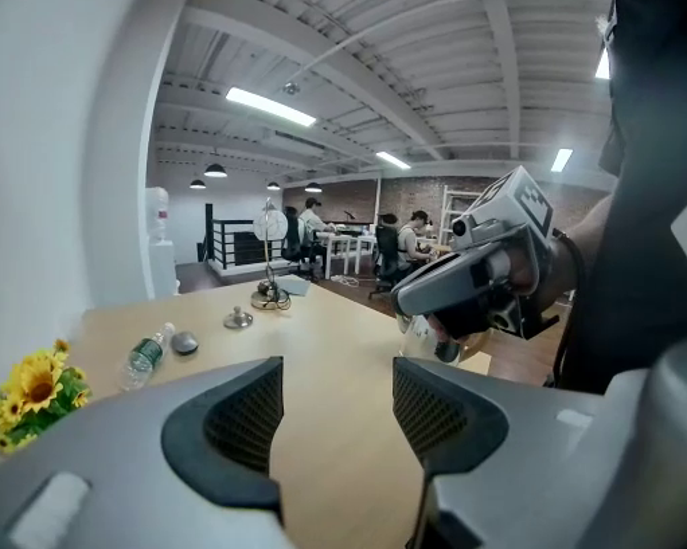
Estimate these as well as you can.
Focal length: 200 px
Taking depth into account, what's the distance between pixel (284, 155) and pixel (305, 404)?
Best guess: 5.70m.
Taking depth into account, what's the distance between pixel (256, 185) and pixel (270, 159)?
Best guess: 1.09m.
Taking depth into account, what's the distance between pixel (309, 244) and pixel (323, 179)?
Best guess: 3.19m.
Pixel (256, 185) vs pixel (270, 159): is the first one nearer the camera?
No
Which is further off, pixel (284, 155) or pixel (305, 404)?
That's pixel (284, 155).
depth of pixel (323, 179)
The depth is 5.37m.
